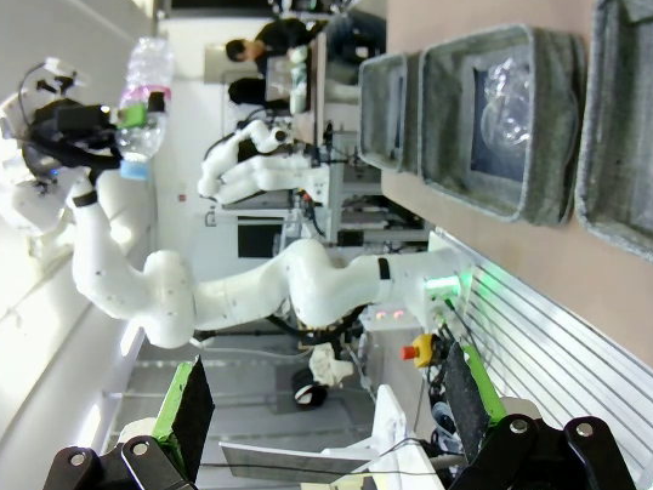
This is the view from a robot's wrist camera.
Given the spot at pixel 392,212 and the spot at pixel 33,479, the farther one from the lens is the spot at pixel 392,212.
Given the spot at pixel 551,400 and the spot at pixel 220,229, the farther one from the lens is the spot at pixel 220,229.
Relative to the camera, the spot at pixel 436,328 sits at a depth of 1.05 meters.
